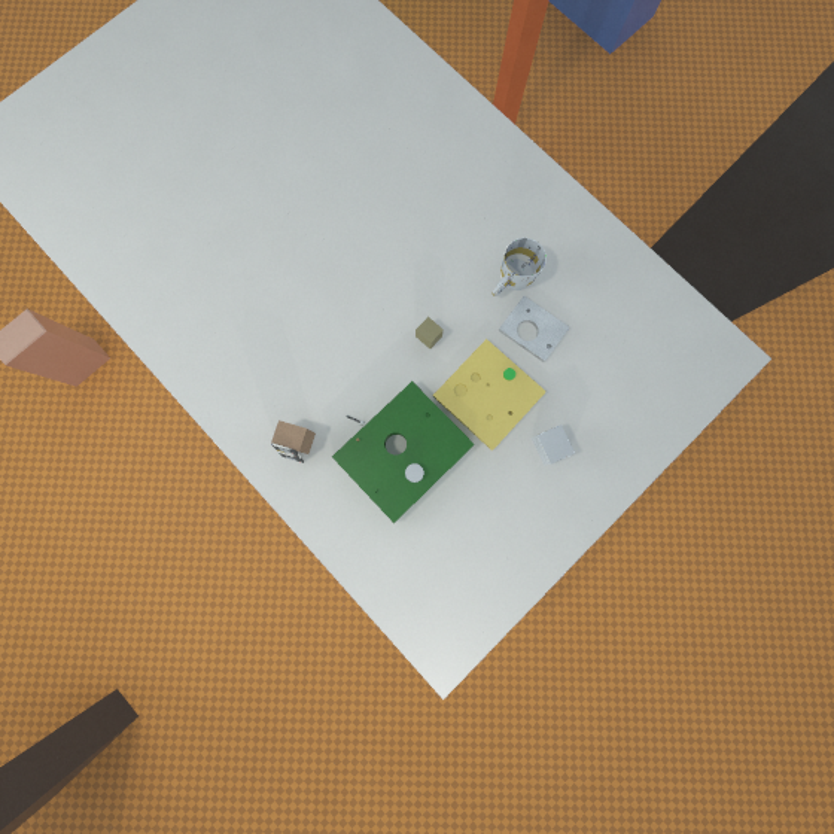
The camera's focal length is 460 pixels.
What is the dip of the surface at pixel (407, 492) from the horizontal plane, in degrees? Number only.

0

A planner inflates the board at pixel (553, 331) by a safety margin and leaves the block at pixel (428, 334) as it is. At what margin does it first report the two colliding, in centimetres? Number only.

11.2

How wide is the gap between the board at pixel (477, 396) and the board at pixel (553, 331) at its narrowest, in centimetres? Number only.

3.3

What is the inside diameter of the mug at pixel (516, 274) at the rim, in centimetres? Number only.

7.6

